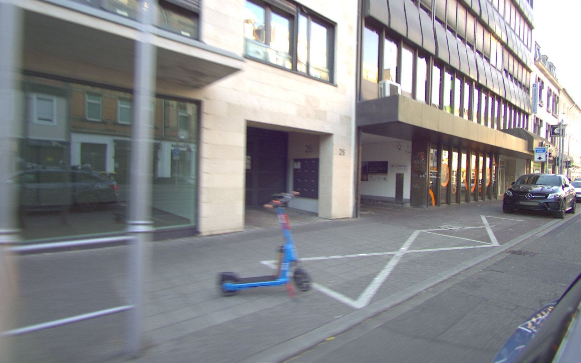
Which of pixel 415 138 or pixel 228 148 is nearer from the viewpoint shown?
pixel 228 148

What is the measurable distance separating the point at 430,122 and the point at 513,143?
9.88m

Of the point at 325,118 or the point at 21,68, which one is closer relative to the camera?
the point at 21,68

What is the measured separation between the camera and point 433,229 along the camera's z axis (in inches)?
332

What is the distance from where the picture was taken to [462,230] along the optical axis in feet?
27.7

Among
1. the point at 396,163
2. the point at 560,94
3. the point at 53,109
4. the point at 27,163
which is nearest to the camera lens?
the point at 27,163

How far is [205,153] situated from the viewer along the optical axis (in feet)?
21.5

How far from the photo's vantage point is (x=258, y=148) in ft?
35.4

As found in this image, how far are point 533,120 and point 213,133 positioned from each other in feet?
95.7

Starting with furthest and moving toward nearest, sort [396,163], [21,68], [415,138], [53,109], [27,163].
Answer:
[53,109]
[396,163]
[415,138]
[27,163]
[21,68]

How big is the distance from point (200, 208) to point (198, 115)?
195 centimetres

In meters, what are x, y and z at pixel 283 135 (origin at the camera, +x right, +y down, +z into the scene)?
(-0.13, -1.56, 11.48)

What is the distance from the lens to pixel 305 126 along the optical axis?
8.47 metres

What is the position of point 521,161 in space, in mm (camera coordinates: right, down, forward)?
(19769, -1362, 25276)

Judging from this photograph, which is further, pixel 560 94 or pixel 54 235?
pixel 560 94

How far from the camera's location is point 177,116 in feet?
27.9

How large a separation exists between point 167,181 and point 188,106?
3536mm

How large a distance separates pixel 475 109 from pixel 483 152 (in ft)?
11.2

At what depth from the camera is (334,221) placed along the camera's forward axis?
885 centimetres

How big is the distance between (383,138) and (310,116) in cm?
673

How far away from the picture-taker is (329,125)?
9.06 m

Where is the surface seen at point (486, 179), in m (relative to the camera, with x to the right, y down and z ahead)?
(12.20, 0.07, 18.38)

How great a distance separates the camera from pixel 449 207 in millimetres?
13432
